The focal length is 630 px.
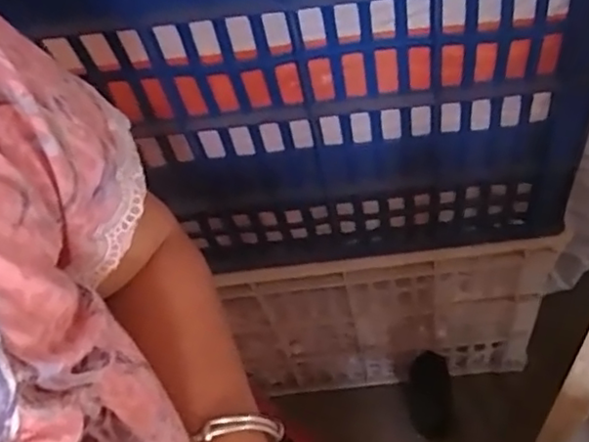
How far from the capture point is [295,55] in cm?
54.1

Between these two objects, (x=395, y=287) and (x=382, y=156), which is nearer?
(x=382, y=156)

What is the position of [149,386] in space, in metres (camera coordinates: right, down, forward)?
(-0.057, 0.067, 0.270)

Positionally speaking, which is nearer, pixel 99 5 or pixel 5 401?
pixel 5 401

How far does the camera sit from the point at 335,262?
776mm

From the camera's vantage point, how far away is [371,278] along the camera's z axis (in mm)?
808

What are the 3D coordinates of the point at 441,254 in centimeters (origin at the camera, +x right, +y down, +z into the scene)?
(18.6, 4.1, 76.2)

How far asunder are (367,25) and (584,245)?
2.518ft

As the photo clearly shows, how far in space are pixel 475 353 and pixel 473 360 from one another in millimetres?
22

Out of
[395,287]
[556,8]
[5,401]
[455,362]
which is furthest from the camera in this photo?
[455,362]

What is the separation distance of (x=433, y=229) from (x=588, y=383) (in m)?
0.414

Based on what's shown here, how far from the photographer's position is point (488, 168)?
64.8cm

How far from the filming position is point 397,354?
1.039m

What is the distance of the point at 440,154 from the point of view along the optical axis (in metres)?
0.637

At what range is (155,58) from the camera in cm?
54.1

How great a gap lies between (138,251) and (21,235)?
0.147m

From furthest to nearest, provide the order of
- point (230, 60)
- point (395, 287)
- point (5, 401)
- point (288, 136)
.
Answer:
1. point (395, 287)
2. point (288, 136)
3. point (230, 60)
4. point (5, 401)

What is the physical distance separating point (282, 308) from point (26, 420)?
2.339 ft

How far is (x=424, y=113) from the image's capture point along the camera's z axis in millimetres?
581

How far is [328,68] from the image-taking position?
0.557 meters

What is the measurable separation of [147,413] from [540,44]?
0.439m

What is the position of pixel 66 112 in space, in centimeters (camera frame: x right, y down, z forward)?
(-8.8, -4.3, 26.1)

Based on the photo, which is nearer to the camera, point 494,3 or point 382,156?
point 494,3
